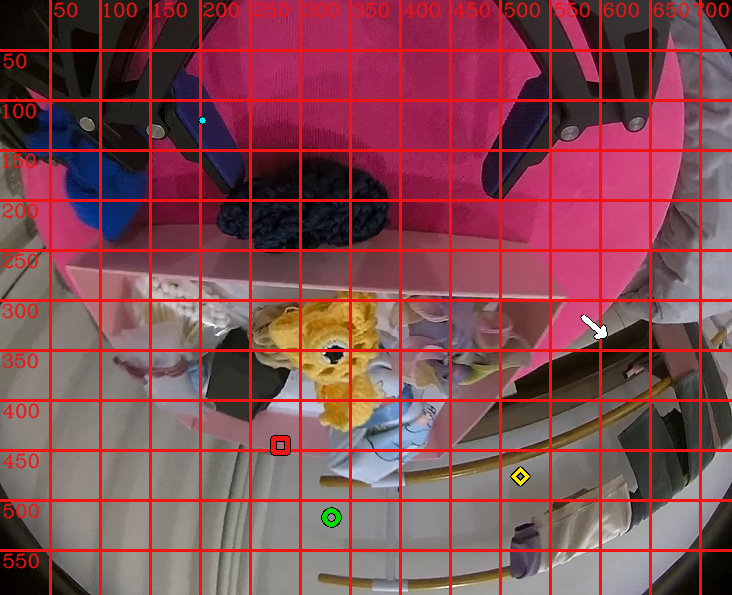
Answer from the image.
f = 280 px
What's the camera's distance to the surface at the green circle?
I'd estimate 97.3 cm.
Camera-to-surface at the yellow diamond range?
Roughly 84.6 cm from the viewpoint.
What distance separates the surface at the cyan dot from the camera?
The surface at the cyan dot sits about 6.8 cm away.
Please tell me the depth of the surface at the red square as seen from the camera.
About 20.4 cm.
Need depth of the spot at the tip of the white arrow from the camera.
About 81.1 cm from the camera.
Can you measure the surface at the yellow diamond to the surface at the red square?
Best guess: 119.6 cm.
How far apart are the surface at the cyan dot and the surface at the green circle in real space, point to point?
About 149.7 cm.
